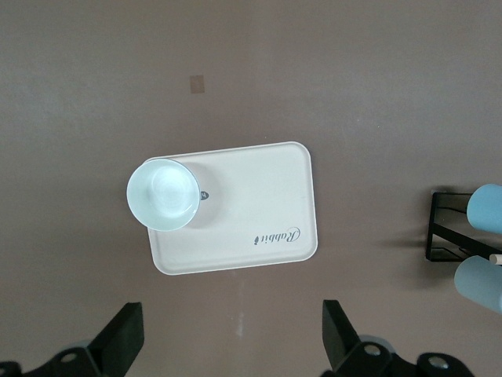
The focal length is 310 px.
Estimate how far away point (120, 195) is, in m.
0.56
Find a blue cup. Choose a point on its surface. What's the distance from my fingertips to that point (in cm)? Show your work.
Where the fingertips would meet: at (234, 306), depth ~ 16.4 cm
Blue cup: at (490, 208), depth ~ 44.0 cm
Forward = object depth - fingertip depth = 44.0 - 16.4 = 27.6 cm
Right of the fingertips ~ 35.7 cm
Down from the fingertips ~ -3.8 cm
Straight-line distance = sqrt(forward**2 + right**2 + down**2) = sqrt(27.6**2 + 35.7**2 + (-3.8)**2) = 45.3 cm
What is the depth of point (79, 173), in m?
0.55
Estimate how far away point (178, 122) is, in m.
0.54
